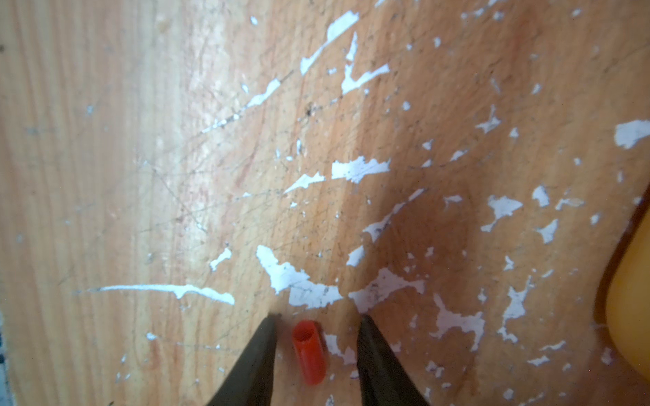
### Is the separation between the surface at column 347, row 349 and the camera under 0.07 metres? Answer yes or no.
No.

### What depth does the camera see the surface at column 464, row 14 at?
0.075 metres.

### distance camera the surface at column 359, row 9
0.071 metres.

### what is distance of the surface at column 393, row 65 to the camera
0.076 metres.

### how far away is the bench at column 136, row 174 from the surface at column 347, row 349
0.108 metres.

### How far is the surface at column 464, row 14 to the surface at column 393, row 65?
0.026 metres.

### Depth reading at the bench at column 136, row 174?
0.078 metres.

